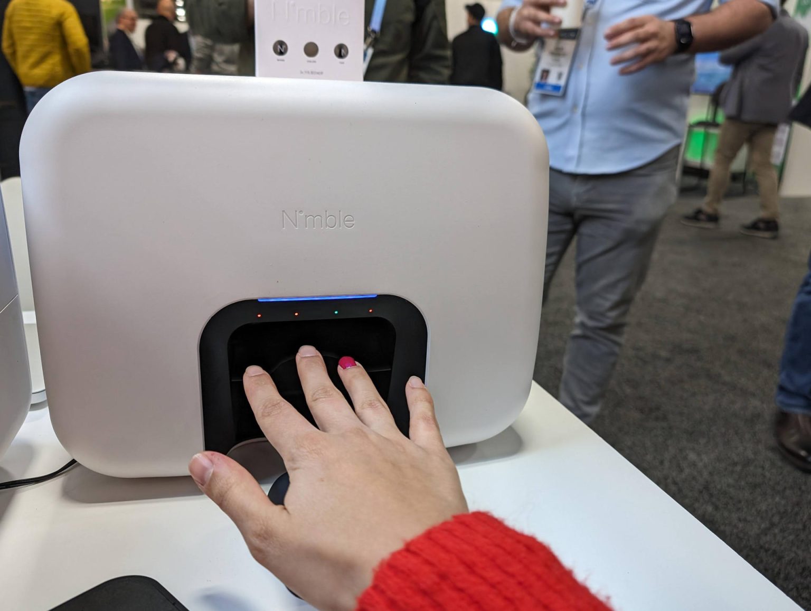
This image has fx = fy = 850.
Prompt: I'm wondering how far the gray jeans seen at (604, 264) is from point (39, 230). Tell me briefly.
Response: approx 1.54 m

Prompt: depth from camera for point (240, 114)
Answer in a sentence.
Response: I'd say 0.99 m.

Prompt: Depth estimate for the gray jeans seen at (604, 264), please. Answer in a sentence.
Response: I'd estimate 2.21 m.

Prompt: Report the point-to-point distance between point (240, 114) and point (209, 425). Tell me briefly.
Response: Around 0.40 m.

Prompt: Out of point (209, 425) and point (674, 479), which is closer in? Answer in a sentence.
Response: Point (209, 425) is nearer.

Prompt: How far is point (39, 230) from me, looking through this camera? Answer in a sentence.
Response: I'd estimate 0.99 m.

